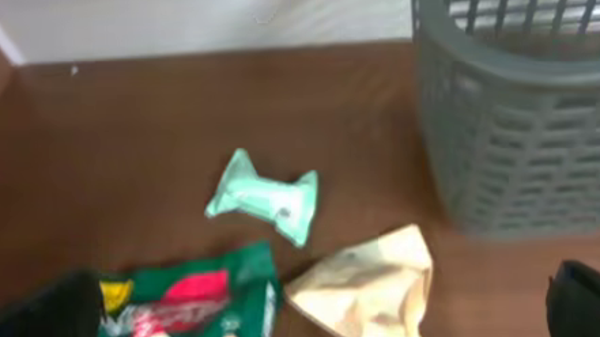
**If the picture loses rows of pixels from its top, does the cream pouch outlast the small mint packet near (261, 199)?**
Yes.

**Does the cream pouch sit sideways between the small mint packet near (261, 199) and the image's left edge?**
No.

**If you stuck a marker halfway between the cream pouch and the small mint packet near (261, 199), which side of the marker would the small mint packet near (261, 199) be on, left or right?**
Left.

